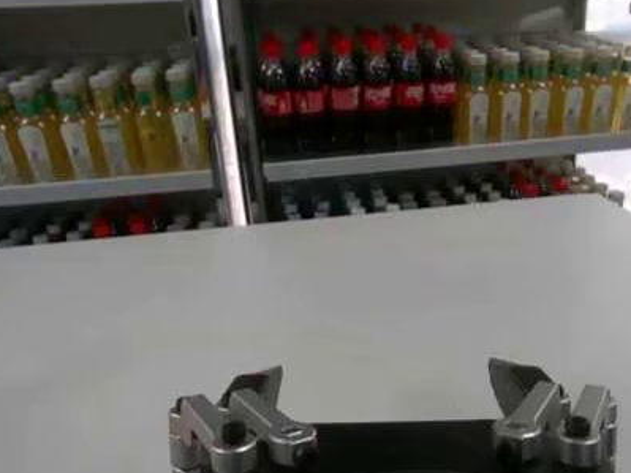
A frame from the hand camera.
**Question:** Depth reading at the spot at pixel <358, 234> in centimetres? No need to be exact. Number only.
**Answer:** 58

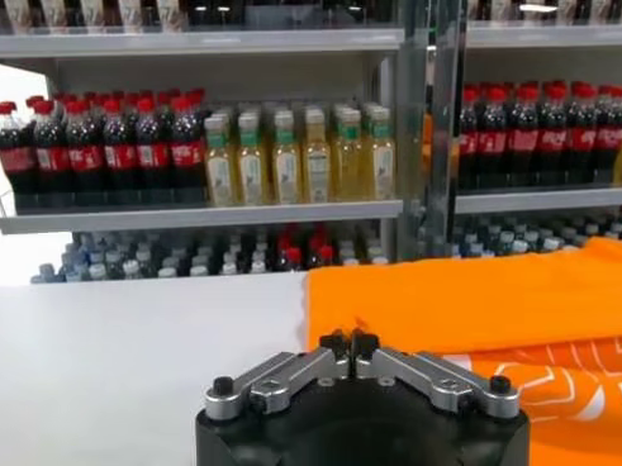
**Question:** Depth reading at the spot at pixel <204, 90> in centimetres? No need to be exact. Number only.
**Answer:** 111

